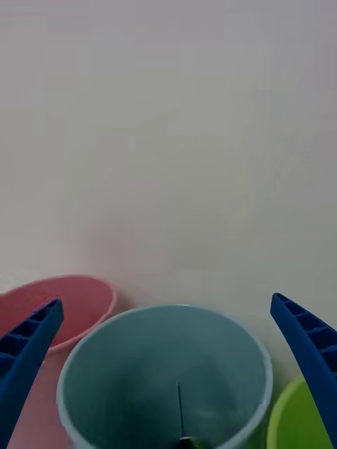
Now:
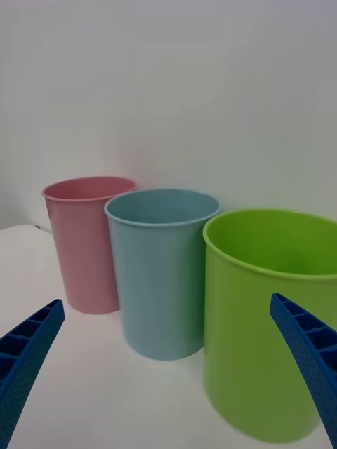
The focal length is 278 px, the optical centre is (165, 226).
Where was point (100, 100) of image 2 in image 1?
[61, 177]
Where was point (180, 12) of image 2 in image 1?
[171, 55]
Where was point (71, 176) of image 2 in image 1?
[32, 270]
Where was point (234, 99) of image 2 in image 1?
[270, 180]
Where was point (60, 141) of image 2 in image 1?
[13, 225]
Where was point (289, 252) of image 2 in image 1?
out of view
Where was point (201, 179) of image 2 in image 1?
[221, 293]
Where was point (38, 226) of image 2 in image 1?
out of view
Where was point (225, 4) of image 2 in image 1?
[245, 40]
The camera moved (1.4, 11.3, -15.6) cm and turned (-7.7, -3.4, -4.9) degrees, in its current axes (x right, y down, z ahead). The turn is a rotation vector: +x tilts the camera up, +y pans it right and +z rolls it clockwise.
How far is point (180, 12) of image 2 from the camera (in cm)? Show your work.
In image 1: (171, 55)
Lens distortion: too large to triangulate
Depth ≈ 38.6 cm
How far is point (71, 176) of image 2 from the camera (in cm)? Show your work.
In image 1: (32, 270)
Lens distortion: small
Corrected for the turn = (32, 270) rotated by (7.7, 3.4, 4.9) degrees = (51, 221)
Disparity in y = 221 - 176 = 45 px
Pixels from centre = 221 - 226 = -5 px
Depth = (focal length × move down - pixels from centre × move ahead) / disparity = (278 × 11.3 - (-5) × (-15.6)) / 45 = (3141.4 - 78) / 45 = 3063.4 / 45 = 68.1 cm
